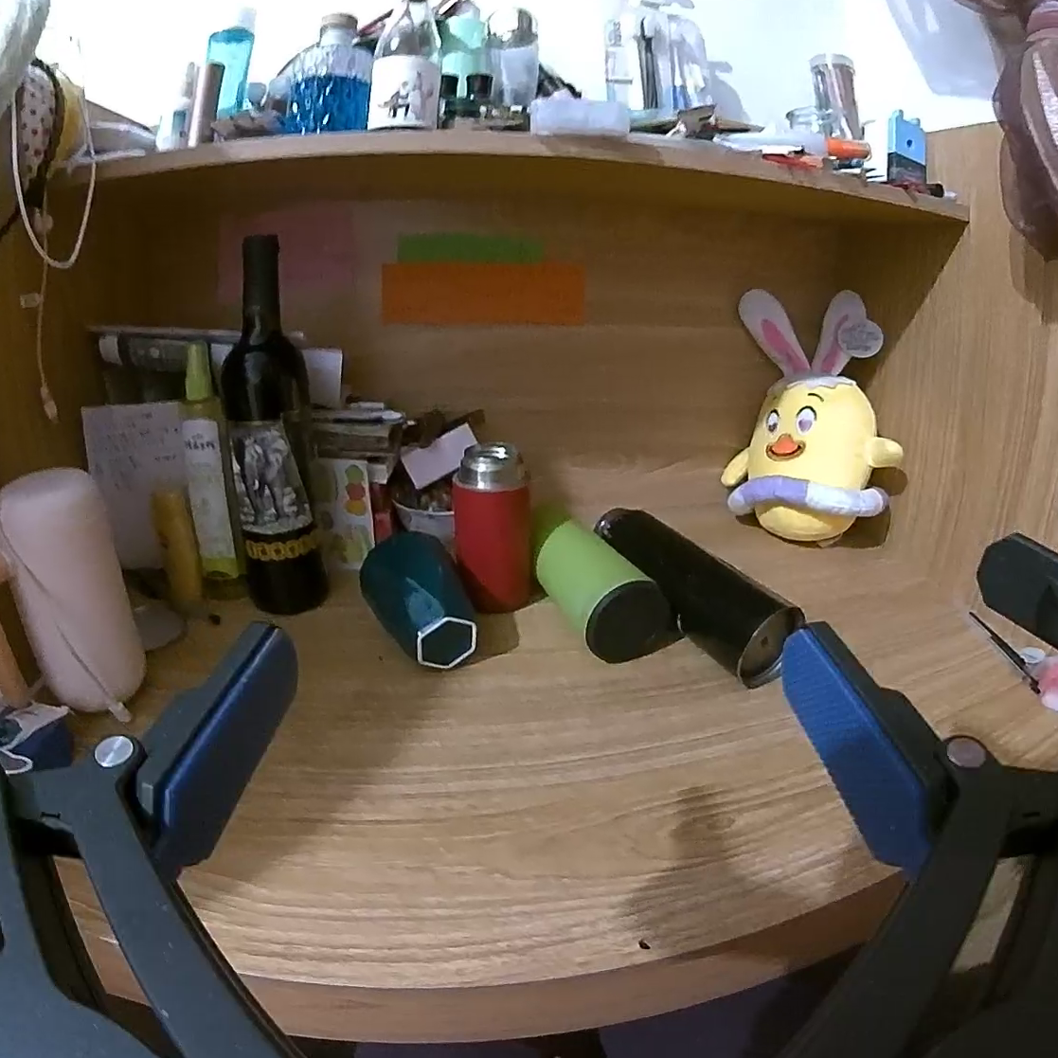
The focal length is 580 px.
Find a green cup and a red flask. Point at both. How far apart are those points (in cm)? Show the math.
Green cup: at (621, 612), depth ≈ 37.7 cm
Red flask: at (490, 496), depth ≈ 42.2 cm
Offset in the image plane ≈ 11.8 cm
Depth offset = 42.2 − 37.7 = 4.5 cm
Distance = √(offset in the image plane² + depth offset²) = √(11.8² + 4.5²) = 12.6 cm
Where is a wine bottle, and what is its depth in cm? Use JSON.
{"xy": [263, 381], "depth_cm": 37.9}
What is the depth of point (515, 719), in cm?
33.5
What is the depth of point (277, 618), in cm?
42.2
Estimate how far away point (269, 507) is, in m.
0.396
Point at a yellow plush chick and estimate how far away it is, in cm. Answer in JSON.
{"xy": [811, 458], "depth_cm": 52.6}
